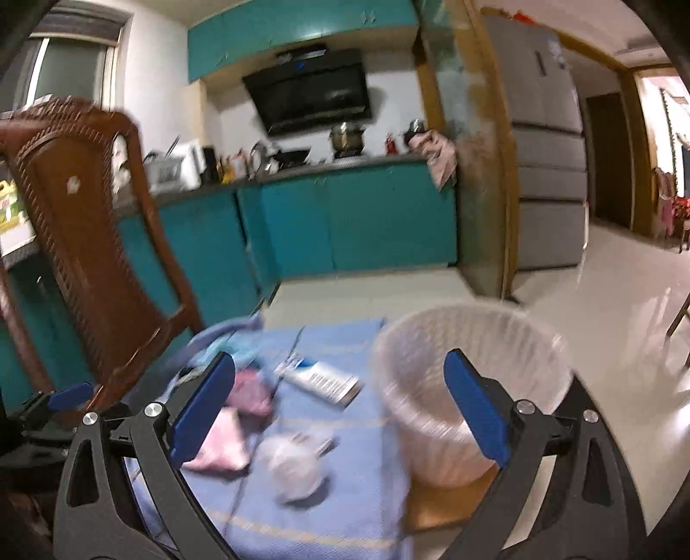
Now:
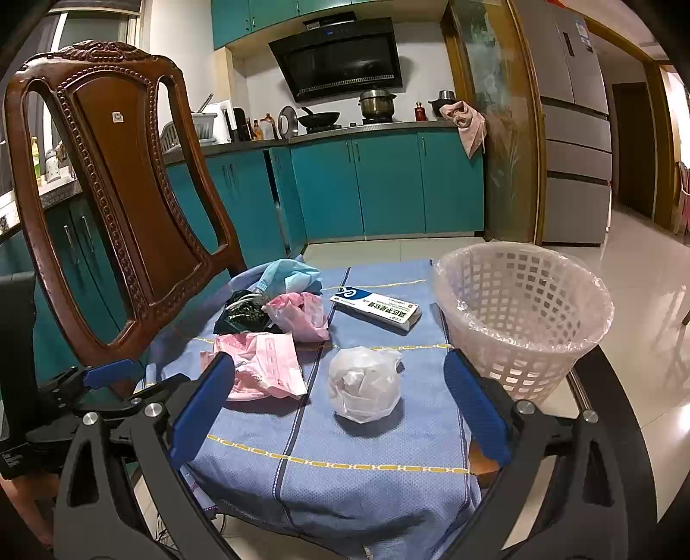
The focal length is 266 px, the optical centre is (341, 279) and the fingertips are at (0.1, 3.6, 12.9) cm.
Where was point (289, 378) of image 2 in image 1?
[231, 451]
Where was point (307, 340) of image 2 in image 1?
[251, 414]
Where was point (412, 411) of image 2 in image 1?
[338, 488]
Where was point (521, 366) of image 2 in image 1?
[451, 458]
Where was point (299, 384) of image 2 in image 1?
[241, 457]
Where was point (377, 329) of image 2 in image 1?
[317, 403]
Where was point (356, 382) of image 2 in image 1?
[277, 468]
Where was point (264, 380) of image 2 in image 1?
[209, 453]
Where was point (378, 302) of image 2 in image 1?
[321, 373]
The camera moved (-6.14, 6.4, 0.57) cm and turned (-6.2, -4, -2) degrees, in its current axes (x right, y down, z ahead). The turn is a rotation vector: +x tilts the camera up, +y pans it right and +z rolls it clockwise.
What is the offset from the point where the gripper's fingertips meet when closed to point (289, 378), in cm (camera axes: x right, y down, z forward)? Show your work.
Match in image 1: (231, 451)
Lens distortion: too large to triangulate
Estimated depth ≈ 26.4 cm
Right of the camera ≈ -5.5 cm
Down from the camera ≈ 10.4 cm
Offset = (right, down, depth) - fingertips = (-5.5, 10.4, 26.4) - (0.1, 3.6, 12.9) = (-5.6, 6.8, 13.5) cm
Would the fingertips close on that exact spot? no
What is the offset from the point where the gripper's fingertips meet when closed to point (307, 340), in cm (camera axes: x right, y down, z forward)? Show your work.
Match in image 1: (251, 414)
Lens distortion: too large to triangulate
Estimated depth ≈ 32.1 cm
Right of the camera ≈ -4.2 cm
Down from the camera ≈ 7.5 cm
Offset = (right, down, depth) - fingertips = (-4.2, 7.5, 32.1) - (0.1, 3.6, 12.9) = (-4.3, 3.9, 19.2) cm
Would the fingertips close on that exact spot? no
